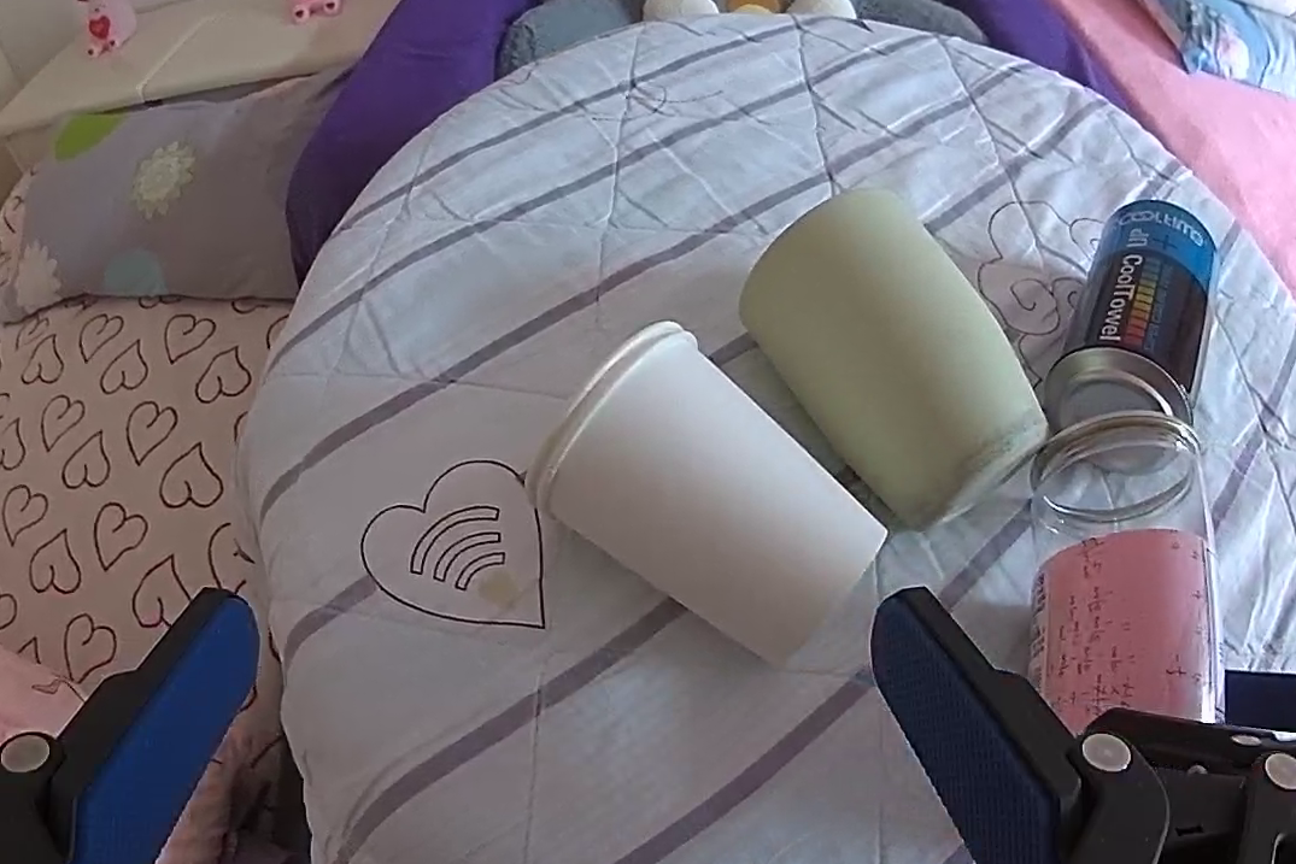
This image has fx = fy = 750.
Question: Give the horizontal direction the pink label at pixel (1121, 612) has to move in to be centred in the image.
Answer: left

Question: To bring the striped cloth at pixel (559, 792) to the pink label at pixel (1121, 612), is the motion to the right or to the left in the image?
Answer: right

Question: With the gripper fingers opening to 10cm, is the white cup at pixel (660, 460) too wide to fit between them?
Answer: nope

Question: To end up at the pink label at pixel (1121, 612), should the white cup at pixel (660, 460) be nudged left or right?
Answer: right

